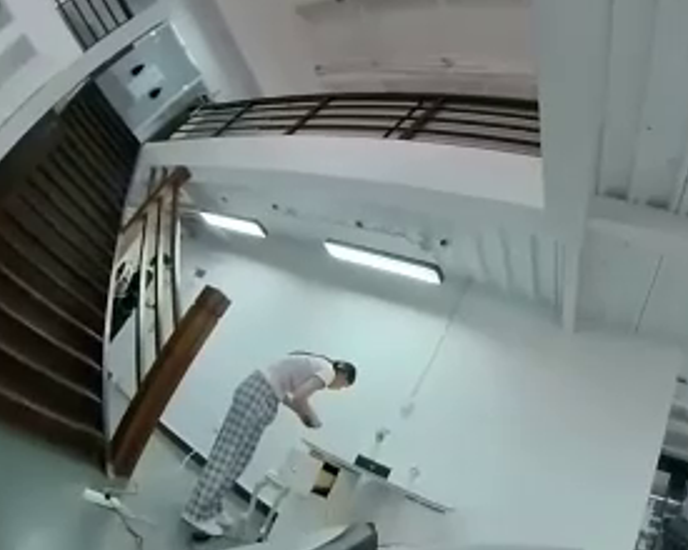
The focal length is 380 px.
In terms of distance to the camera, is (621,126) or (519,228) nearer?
(621,126)

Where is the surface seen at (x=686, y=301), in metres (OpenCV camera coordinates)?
(2.210, 0.097, 1.807)

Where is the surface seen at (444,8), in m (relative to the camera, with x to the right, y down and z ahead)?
(1.071, -3.860, 4.990)

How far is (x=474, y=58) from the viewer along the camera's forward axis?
17.131ft

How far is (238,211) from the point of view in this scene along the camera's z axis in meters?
5.00

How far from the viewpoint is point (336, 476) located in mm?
2295

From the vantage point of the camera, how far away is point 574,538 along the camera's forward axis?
5.721ft

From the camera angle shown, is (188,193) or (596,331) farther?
(188,193)

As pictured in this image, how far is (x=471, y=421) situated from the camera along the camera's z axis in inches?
100.89

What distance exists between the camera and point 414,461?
2588mm

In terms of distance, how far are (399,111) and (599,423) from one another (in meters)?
3.16

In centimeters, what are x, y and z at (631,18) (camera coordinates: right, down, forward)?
(97.4, -108.8, 108.6)

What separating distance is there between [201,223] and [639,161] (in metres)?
5.39

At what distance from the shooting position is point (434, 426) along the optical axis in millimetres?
2681

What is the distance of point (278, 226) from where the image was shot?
4.66 metres

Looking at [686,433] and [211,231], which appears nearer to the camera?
[686,433]

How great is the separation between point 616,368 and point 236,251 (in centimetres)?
453.3

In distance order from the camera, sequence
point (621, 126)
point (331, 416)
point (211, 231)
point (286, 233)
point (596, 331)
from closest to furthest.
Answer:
point (621, 126), point (596, 331), point (331, 416), point (286, 233), point (211, 231)

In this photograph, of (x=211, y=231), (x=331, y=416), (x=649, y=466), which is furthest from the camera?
(x=211, y=231)

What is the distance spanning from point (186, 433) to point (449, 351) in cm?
273.0

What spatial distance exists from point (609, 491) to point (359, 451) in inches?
74.96

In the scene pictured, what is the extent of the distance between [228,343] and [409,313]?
1.98m

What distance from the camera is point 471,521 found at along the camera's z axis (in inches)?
84.24
